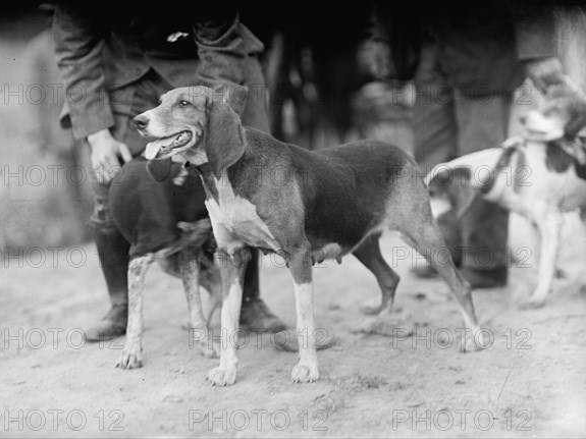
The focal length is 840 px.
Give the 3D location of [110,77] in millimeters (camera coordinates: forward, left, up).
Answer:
(5092, 1104, 857)

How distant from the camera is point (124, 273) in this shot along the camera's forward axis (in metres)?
5.11

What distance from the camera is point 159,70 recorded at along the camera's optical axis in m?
4.95

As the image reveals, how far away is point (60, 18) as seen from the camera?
4.97 m

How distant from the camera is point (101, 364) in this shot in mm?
4518

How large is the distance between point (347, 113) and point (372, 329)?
485 centimetres

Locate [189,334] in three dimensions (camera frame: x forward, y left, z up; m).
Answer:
(4.99, 0.62, -0.68)

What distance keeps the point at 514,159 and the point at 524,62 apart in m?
0.68

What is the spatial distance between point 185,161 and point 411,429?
159 centimetres

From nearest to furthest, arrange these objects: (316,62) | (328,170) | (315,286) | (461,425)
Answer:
(461,425), (328,170), (315,286), (316,62)

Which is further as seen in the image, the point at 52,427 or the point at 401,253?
the point at 401,253

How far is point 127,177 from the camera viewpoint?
4.52 m

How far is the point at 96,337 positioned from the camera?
4939mm

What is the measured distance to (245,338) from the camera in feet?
16.2

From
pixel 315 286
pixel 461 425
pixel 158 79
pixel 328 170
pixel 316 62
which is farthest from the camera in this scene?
pixel 316 62

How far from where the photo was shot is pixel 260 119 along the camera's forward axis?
4940mm

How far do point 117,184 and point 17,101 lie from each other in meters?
4.35

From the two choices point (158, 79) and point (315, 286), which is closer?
point (158, 79)

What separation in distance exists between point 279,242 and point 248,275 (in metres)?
1.14

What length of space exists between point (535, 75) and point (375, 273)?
1897mm

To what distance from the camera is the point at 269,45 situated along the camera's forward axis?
788 cm

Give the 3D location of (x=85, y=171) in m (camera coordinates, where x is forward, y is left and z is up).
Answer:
(8.81, 2.18, 0.50)

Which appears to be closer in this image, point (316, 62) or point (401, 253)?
point (401, 253)
